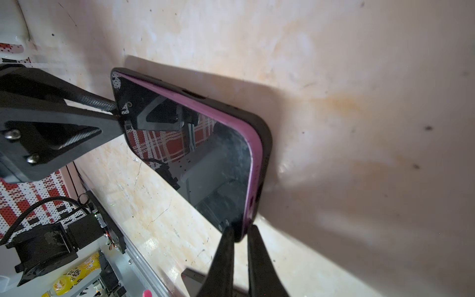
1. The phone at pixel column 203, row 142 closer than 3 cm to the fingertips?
no
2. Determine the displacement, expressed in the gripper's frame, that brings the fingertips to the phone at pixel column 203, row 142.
1.8 cm left, 4.9 cm up and 1.8 cm forward
